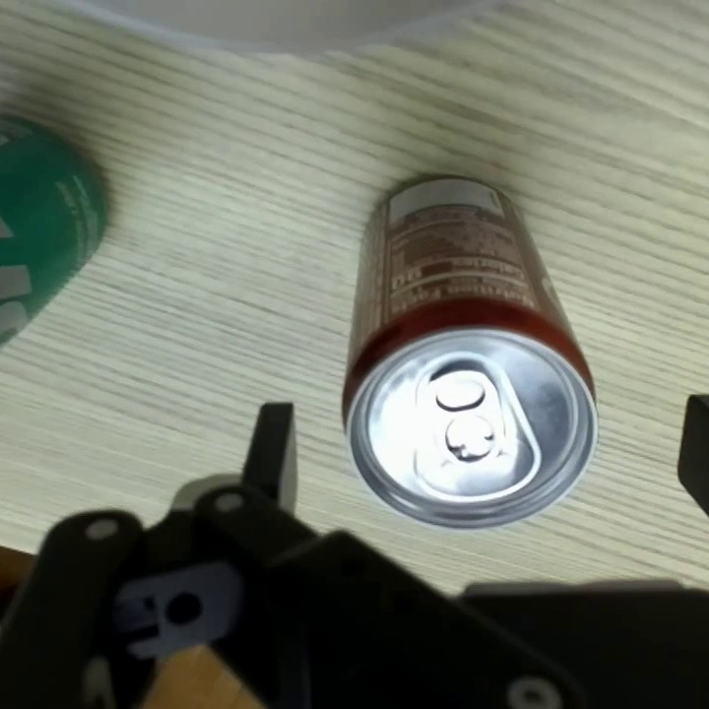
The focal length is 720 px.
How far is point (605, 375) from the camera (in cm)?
26.6
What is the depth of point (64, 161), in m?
0.219
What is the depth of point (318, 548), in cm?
9.4
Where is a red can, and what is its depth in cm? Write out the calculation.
Position in the image: (468, 387)
Edge pixels: (349, 363), (575, 340)
Size in pixels = sqrt((575 - 349)^2 + (363 - 340)^2) = 227 px
Real size ≈ 4.8 cm
Distance = focal length * real size / size in pixels = 720 * 4.8 / 227 = 15.2 cm
